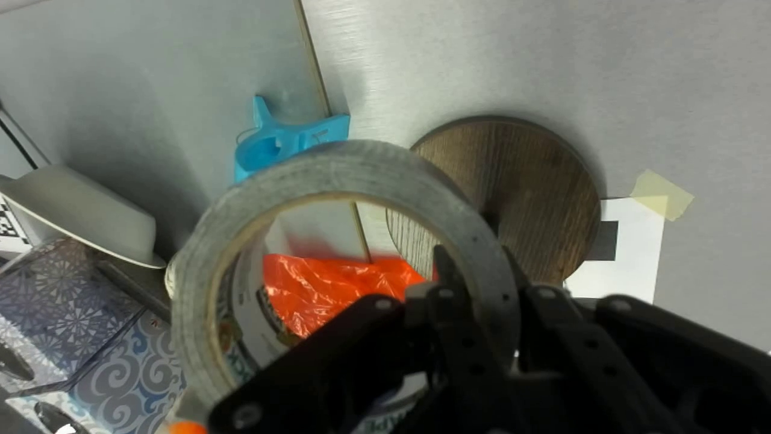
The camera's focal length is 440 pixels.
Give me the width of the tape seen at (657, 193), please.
Around 2.4 centimeters across.

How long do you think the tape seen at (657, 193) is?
Approximately 4.3 centimeters.

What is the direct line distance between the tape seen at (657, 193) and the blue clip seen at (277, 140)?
Estimated: 27.8 centimeters.

